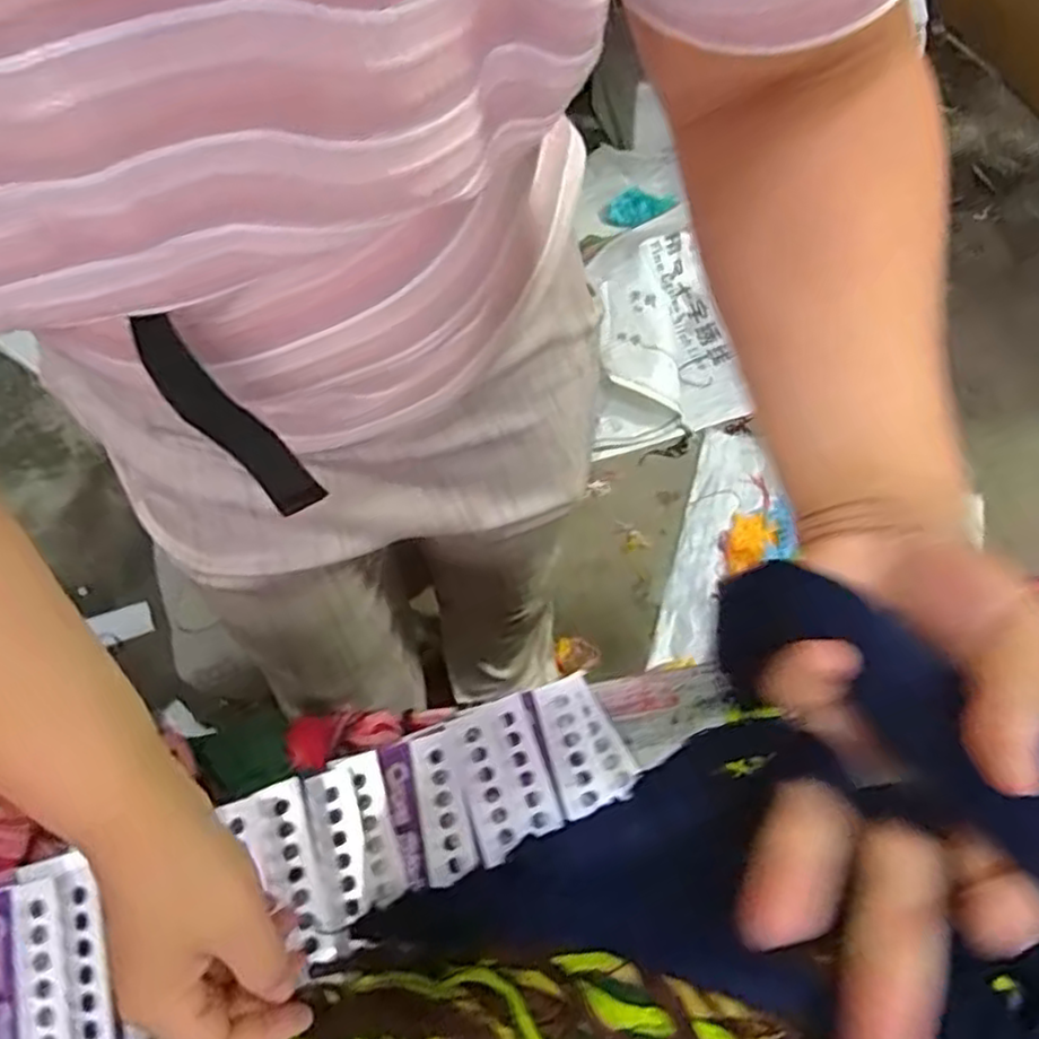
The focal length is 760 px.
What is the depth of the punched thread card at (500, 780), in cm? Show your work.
Opposite edges: (479, 705), (523, 841)
Real span ≈ 9.5 cm
Apparent span = √((523 - 479)² + (841 - 705)²) = 143 px
Distance = focal length × real span / apparent span = 760 × 9.5 / 143 = 50.5 cm
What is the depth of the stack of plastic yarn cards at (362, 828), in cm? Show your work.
Opposite edges: (332, 763), (367, 911)
Real span ≈ 9.6 cm
Apparent span = √((367 - 332)² + (911 - 763)²) = 152 px
Distance = focal length × real span / apparent span = 760 × 9.6 / 152 = 48.0 cm
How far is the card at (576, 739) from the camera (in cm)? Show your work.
Opposite edges: (559, 679), (607, 806)
Real span ≈ 9.4 cm
Apparent span = √((607 - 559)² + (806 - 679)²) = 136 px
Distance = focal length × real span / apparent span = 760 × 9.4 / 136 = 52.5 cm
